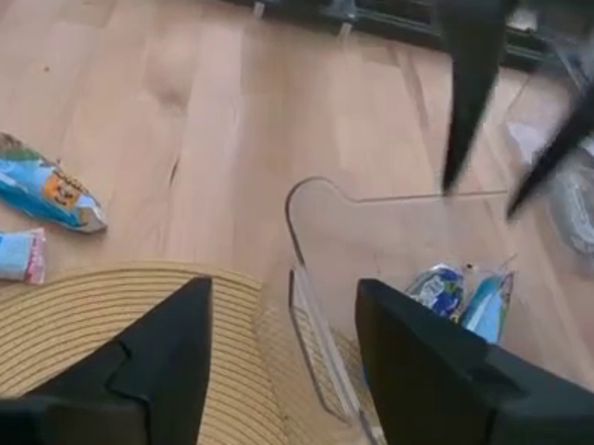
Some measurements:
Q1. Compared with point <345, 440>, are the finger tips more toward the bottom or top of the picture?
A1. top

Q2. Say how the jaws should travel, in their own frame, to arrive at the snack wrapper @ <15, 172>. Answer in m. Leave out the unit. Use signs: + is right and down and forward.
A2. [-0.162, 0.028, 0.228]

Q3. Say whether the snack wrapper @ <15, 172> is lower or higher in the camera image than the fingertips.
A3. higher

